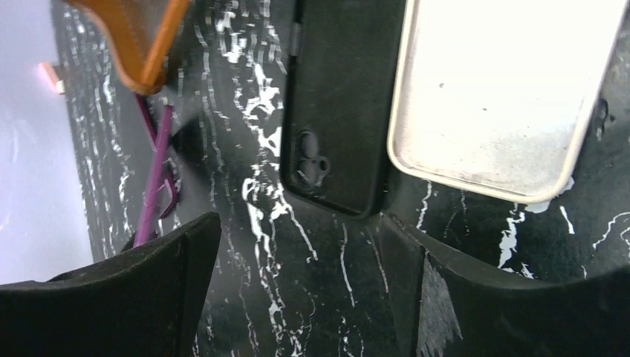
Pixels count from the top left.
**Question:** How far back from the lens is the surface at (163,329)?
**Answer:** About 0.093 m.

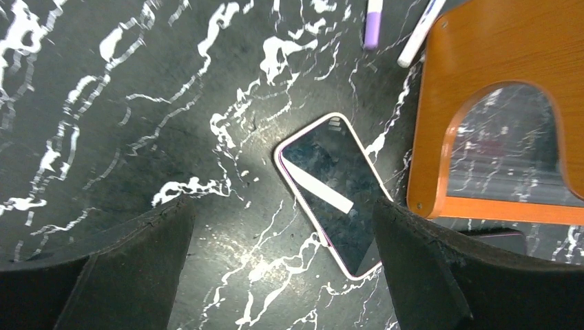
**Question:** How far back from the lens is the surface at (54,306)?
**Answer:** About 0.061 m.

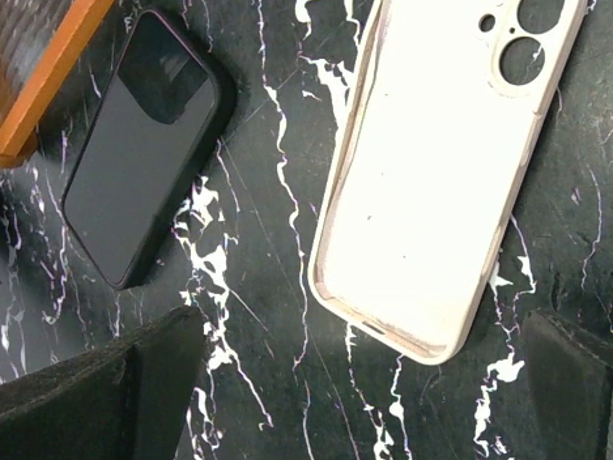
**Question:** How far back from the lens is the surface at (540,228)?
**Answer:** About 0.191 m.

